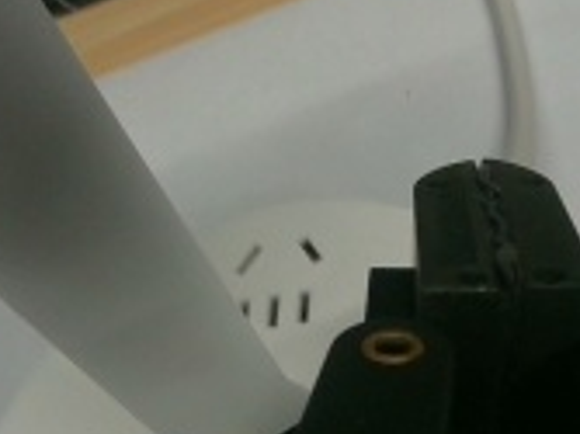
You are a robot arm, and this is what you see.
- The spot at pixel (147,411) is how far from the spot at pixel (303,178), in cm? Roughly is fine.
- 12 cm
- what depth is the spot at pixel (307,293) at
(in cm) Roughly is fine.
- 15 cm
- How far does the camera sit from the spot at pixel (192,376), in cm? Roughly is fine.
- 11 cm
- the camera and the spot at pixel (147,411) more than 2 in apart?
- yes
